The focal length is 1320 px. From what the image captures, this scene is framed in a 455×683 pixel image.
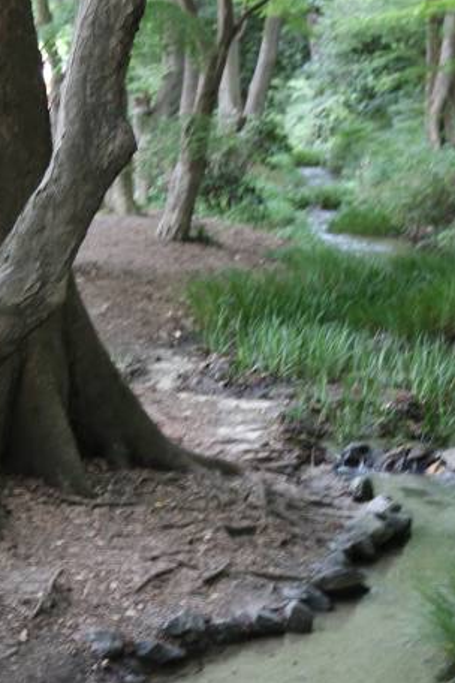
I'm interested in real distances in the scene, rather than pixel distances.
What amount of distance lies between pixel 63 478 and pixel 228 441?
5.73 feet

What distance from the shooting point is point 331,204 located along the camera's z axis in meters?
21.8

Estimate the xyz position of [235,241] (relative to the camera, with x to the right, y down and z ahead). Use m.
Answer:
(0.10, -1.12, 15.04)

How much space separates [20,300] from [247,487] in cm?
333

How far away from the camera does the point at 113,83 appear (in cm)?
479

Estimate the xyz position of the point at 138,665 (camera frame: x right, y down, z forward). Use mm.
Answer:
(-381, 1387, 5614)

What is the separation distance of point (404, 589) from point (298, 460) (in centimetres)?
203

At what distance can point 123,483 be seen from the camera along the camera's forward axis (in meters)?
7.16

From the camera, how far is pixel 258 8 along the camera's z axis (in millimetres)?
14410

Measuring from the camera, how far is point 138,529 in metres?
6.75

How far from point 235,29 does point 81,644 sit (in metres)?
9.44

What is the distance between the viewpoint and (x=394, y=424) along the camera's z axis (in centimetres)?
907

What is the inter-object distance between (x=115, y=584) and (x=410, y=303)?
563 cm

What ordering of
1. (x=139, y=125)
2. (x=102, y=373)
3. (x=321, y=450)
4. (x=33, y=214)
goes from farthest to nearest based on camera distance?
(x=139, y=125) → (x=321, y=450) → (x=102, y=373) → (x=33, y=214)

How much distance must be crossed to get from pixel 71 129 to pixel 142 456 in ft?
10.1

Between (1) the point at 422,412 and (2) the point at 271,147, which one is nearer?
(1) the point at 422,412

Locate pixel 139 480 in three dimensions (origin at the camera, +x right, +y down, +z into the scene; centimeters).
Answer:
(-48, 76, 723)

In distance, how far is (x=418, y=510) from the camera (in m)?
7.64

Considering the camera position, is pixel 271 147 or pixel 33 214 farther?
pixel 271 147

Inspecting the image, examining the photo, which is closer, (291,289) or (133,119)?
(291,289)

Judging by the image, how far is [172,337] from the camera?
35.8ft

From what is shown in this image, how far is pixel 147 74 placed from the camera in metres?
16.1

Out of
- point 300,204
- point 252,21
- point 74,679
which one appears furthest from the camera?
point 252,21
